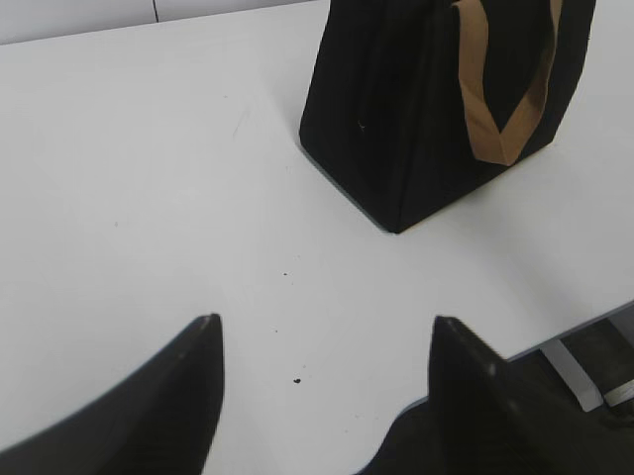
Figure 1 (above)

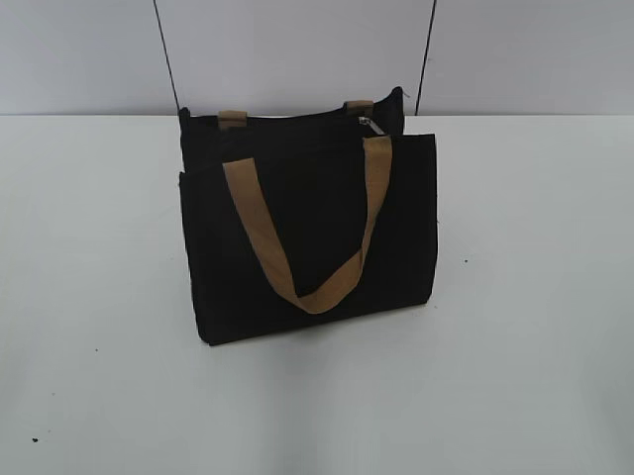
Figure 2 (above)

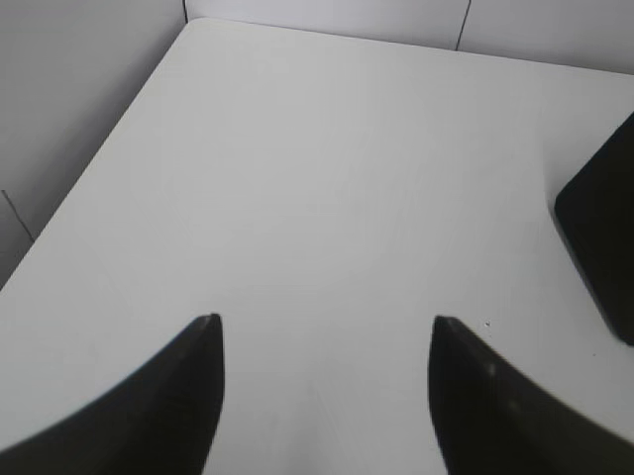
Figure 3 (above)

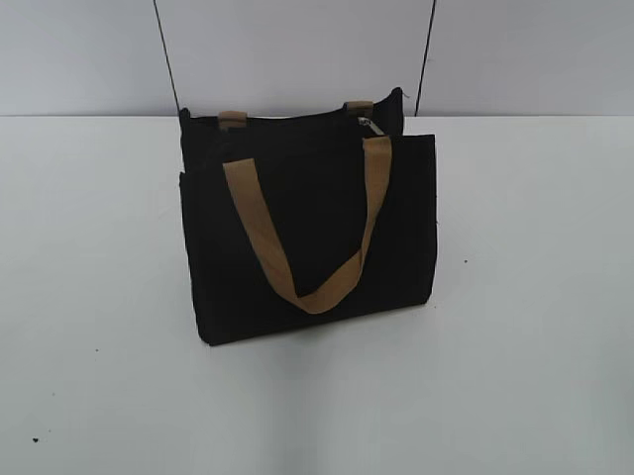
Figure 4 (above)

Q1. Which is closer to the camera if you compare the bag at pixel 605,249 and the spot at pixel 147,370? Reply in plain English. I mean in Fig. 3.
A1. Of the two, the bag at pixel 605,249 and the spot at pixel 147,370, the one nearest the camera is the spot at pixel 147,370.

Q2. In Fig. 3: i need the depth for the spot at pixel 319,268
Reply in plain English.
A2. The spot at pixel 319,268 has a depth from the camera of 0.424 m.

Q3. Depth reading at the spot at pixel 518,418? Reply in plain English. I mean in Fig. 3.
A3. Along the camera's viewing axis, the spot at pixel 518,418 is 0.076 m out.

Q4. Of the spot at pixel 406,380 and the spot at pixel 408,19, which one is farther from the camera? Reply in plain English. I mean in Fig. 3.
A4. Between the spot at pixel 408,19 and the spot at pixel 406,380, the more distant from the lens is the spot at pixel 408,19.

